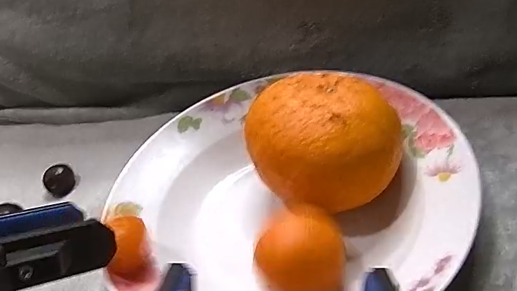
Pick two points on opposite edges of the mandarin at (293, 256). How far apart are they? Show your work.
Actual size ≈ 3.8 cm
Edges: (253, 256), (346, 256)
Size in pixels = 346 - 253 = 93 px
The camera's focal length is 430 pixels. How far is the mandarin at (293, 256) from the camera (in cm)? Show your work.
Depth = focal length * actual size / size in pixels = 430 * 3.8 / 93 = 17.6 cm
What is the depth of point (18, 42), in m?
0.300
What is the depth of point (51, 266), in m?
0.127
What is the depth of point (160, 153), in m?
0.242
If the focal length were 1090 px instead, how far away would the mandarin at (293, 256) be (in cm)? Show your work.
Depth = focal length * actual size / size in pixels = 1090 * 3.8 / 93 = 44.5 cm
